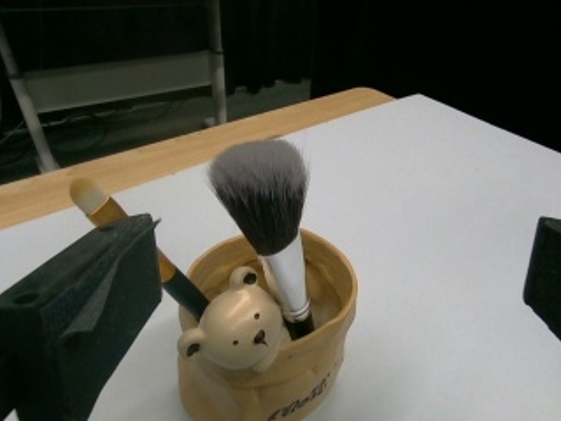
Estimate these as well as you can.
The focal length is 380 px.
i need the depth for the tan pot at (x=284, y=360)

5.7 in

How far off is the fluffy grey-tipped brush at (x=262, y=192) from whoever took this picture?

3.5 in

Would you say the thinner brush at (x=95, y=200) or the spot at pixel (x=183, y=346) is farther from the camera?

The spot at pixel (x=183, y=346)

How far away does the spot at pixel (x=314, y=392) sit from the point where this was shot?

6.8 in

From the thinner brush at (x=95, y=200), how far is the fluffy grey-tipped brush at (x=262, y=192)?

1.4 in

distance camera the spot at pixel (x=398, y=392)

8.1 in

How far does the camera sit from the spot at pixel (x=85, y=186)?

3.1 in

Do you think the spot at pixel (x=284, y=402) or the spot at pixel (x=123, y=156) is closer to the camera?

The spot at pixel (x=284, y=402)

